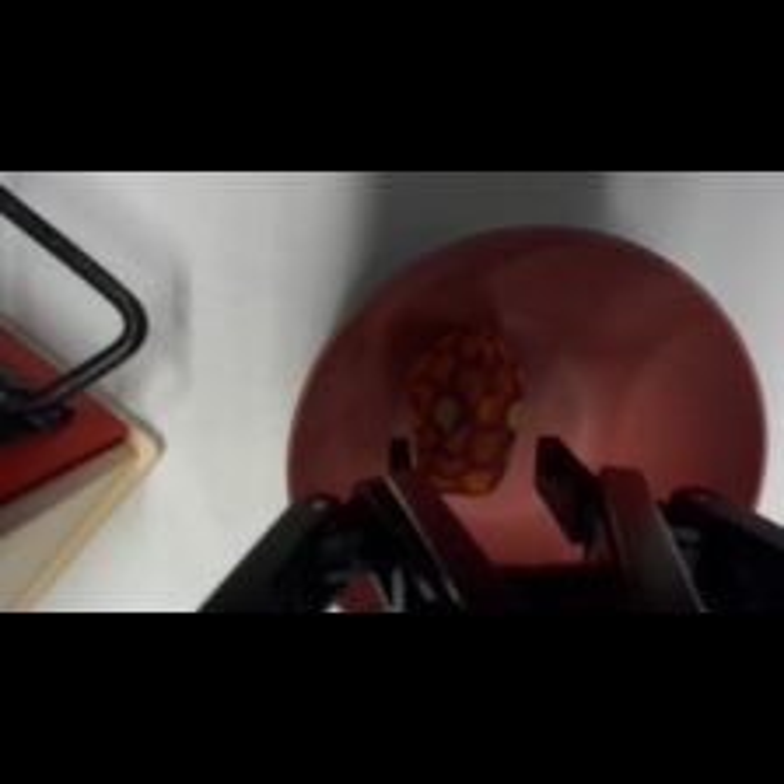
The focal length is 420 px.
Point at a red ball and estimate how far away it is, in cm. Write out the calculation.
Pixel: (467, 407)
Opposite edges: (465, 330), (465, 491)
Span in the image = 491 - 330 = 161 px
Actual span: about 6.2 cm
Distance from the camera = focal length * actual span / span in the image = 420 * 6.2 / 161 = 16.2 cm
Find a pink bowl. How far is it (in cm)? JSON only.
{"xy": [631, 334], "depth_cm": 17.9}
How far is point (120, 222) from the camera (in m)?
0.192
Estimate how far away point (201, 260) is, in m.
0.196
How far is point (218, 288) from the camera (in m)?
0.198
